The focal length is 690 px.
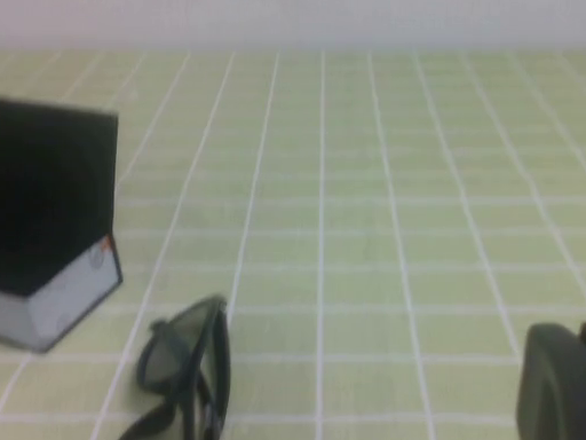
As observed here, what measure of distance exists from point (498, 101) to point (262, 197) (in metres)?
0.242

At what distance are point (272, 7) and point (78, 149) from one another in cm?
40.0

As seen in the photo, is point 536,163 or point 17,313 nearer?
point 17,313

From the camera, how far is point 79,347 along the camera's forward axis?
0.355 m

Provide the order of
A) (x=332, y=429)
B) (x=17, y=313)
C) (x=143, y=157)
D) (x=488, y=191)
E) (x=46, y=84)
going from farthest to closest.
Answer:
(x=46, y=84)
(x=143, y=157)
(x=488, y=191)
(x=17, y=313)
(x=332, y=429)

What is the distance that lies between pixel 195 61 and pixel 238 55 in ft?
0.143

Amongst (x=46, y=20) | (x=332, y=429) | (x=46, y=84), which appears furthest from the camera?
(x=46, y=20)

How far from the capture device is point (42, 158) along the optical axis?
375 mm

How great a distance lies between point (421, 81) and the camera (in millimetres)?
630

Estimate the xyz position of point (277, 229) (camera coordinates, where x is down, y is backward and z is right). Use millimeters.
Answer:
(6, -434, -10)

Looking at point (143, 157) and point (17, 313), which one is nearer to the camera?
point (17, 313)

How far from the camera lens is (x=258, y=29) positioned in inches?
28.79

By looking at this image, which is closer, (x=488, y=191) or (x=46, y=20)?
(x=488, y=191)

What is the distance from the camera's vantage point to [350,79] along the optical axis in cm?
64.1

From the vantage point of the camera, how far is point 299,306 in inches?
14.66

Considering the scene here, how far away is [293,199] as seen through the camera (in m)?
0.463

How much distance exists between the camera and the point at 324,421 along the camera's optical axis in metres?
0.305

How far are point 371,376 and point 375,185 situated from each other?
178 millimetres

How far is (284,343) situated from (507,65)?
424mm

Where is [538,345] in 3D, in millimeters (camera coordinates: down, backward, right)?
(20, -110, 39)

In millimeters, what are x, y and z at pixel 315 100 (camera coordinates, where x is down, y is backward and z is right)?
(-103, -602, 19)

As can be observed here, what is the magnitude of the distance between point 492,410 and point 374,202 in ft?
0.598

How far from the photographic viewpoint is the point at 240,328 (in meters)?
0.360
